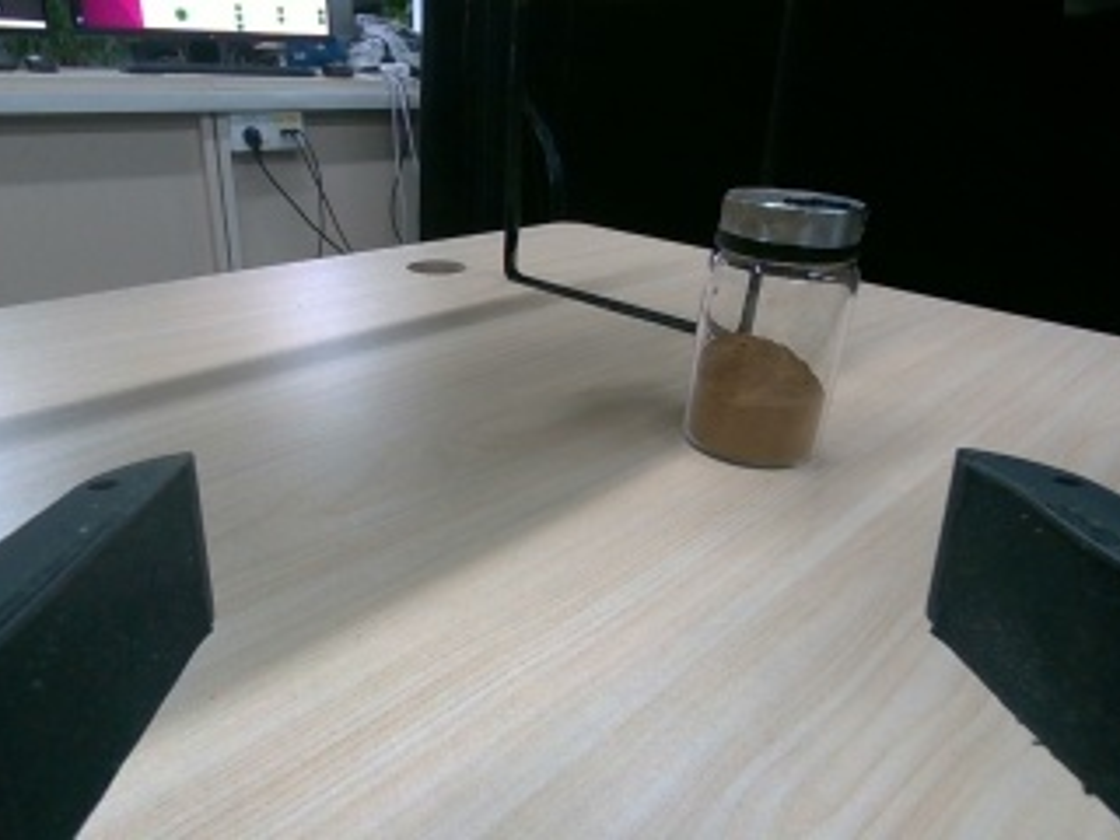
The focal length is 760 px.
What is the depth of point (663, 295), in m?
0.559
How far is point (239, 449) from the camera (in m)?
0.323
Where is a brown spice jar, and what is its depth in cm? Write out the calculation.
Pixel: (757, 397)
Edge pixels: (694, 387), (817, 416)
Size in pixels = sqrt((817 - 694)^2 + (416 - 387)^2) = 126 px
Actual size ≈ 5.1 cm
Depth = focal length * actual size / size in pixels = 760 * 5.1 / 126 = 30.8 cm
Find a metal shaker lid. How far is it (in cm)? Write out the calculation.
Pixel: (771, 218)
Edge pixels: (723, 215), (863, 223)
Size in pixels = sqrt((863 - 723)^2 + (223 - 215)^2) = 140 px
Actual size ≈ 5.1 cm
Depth = focal length * actual size / size in pixels = 760 * 5.1 / 140 = 27.7 cm
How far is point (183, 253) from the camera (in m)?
1.658
